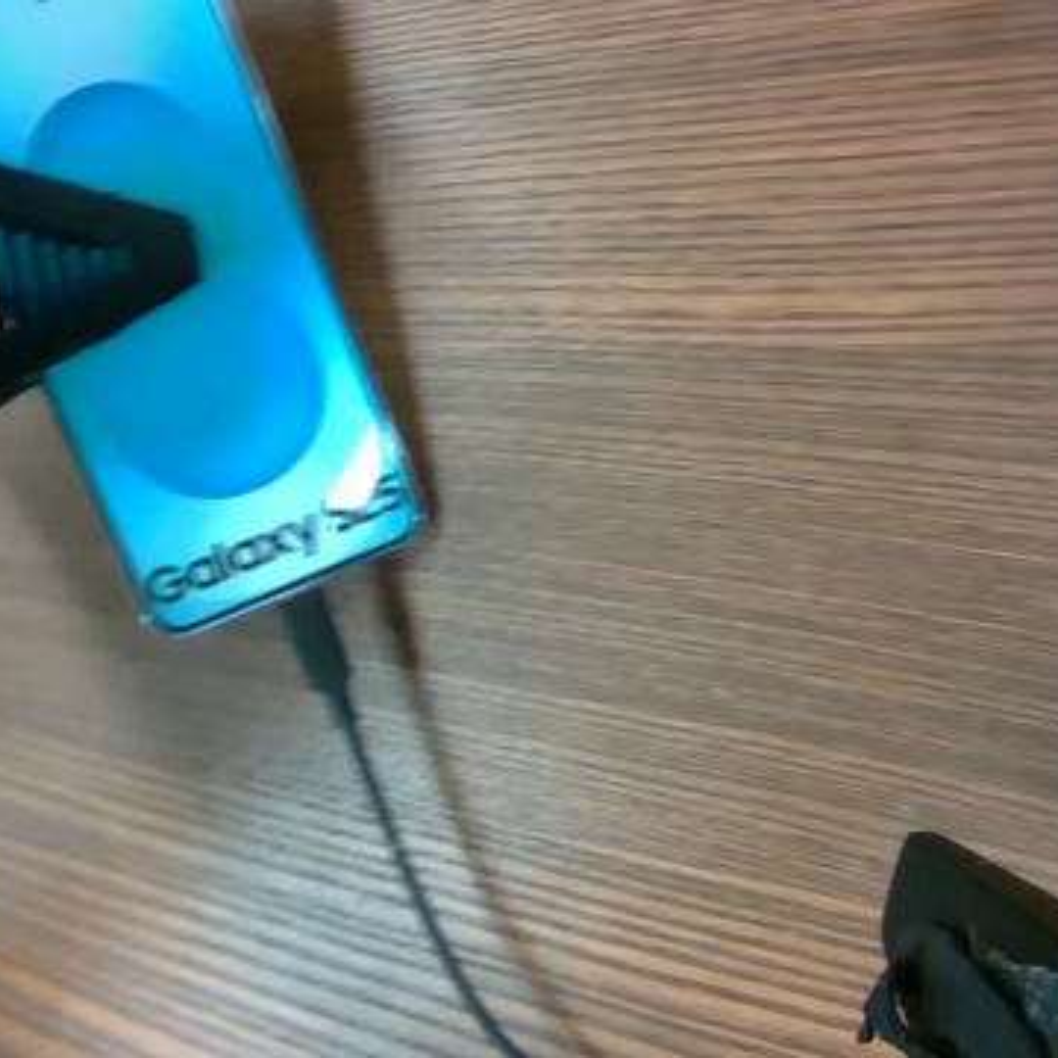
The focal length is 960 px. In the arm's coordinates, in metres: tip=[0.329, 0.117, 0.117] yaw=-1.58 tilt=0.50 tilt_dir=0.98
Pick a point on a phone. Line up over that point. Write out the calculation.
Phone: at (224, 421)
Spot straight below the gripper: (674, 600)
Gap right in the picture ≈ -0.100 m
Gap up in the picture ≈ 0.038 m
Picture right, in the arm's axes = (cos(yaw), sin(yaw)) = (cos(-1.58), sin(-1.58)) = (-0.009, -1.000)
Picture up, in the arm's axes = (-sin(yaw), cos(yaw)) = (1.000, -0.009)
Move = gap right · picture right + gap up · picture up = -0.100 · (-0.009, -1.000) + 0.038 · (1.000, -0.009) = (0.039, 0.100) m
Target = tip + move = (0.329, 0.117) + (0.039, 0.100) = (0.368, 0.217) m
Length of the move = √(0.039² + 0.100²) = 0.107 m
Lined up already (within 0.02 m)? 0.107 ≥ 0.02, so no
